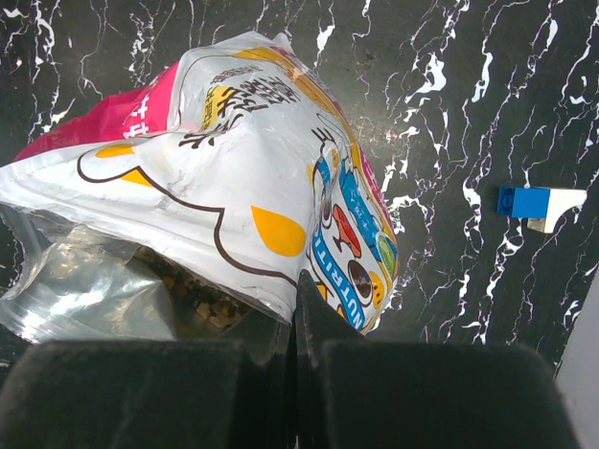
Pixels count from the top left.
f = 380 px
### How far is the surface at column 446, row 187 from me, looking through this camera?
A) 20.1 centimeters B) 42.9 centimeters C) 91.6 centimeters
B

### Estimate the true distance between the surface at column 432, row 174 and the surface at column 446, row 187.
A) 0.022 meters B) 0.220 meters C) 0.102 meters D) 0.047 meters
A

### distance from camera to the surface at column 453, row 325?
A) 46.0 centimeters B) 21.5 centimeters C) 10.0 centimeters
A

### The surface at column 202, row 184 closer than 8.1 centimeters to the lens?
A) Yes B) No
B

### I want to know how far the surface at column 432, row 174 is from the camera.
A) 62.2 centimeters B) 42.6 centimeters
B

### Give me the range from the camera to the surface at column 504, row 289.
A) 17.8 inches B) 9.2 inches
A

